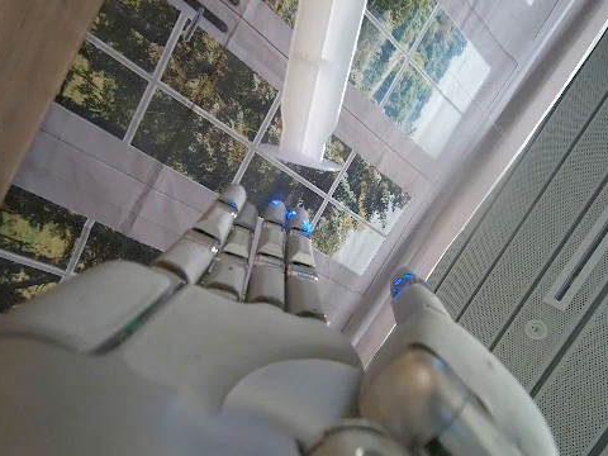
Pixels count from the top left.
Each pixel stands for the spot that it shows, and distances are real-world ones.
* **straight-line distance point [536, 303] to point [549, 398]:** 323mm
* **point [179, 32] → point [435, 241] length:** 699mm
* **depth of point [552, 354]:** 989mm
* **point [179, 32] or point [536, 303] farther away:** point [536, 303]
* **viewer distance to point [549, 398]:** 939mm
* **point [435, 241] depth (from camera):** 740mm
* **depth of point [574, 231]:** 1122mm
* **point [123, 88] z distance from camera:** 506mm
